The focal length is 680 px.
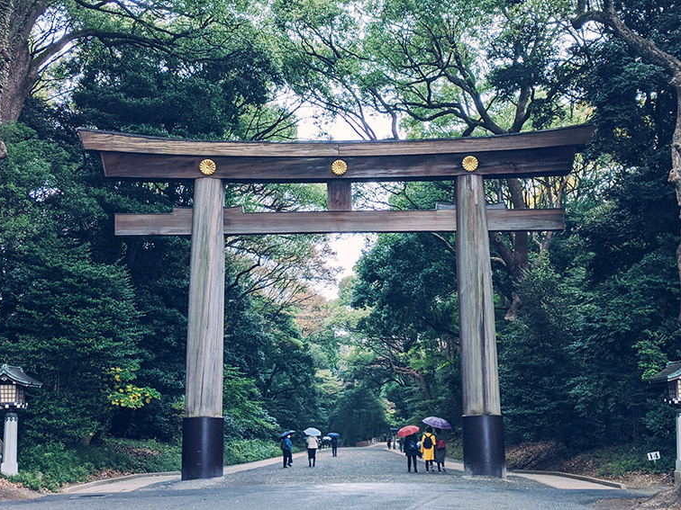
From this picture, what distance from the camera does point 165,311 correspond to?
22.5m

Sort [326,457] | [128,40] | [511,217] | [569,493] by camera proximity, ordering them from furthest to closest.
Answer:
[326,457]
[128,40]
[511,217]
[569,493]

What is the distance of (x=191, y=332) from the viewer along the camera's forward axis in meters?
14.0

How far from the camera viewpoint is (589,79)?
19.2 m

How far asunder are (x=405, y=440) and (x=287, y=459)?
503 centimetres

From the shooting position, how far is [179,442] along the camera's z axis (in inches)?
965

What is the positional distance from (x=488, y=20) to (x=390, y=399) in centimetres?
4116

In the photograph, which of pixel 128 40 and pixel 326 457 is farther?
pixel 326 457

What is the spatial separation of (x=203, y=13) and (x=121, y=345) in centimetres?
1058

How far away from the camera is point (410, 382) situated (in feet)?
158

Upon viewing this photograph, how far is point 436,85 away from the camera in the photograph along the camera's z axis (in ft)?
81.6

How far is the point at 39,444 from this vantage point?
626 inches

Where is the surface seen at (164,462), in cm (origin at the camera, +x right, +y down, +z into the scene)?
(-541, 639, 2095)

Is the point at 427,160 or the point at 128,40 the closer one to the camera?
the point at 427,160

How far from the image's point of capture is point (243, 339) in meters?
32.0

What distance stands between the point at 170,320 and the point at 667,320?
15047 mm

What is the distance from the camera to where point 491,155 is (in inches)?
588

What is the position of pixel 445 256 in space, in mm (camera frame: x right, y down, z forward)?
(4191, 72, 27181)

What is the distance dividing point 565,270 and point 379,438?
52001 millimetres

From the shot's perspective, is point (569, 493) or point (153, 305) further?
point (153, 305)

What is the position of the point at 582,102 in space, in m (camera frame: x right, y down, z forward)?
(7.45, -4.69, 20.95)

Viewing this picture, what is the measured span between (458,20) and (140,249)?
12.7 metres

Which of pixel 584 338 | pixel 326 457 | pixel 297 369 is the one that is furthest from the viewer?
pixel 297 369
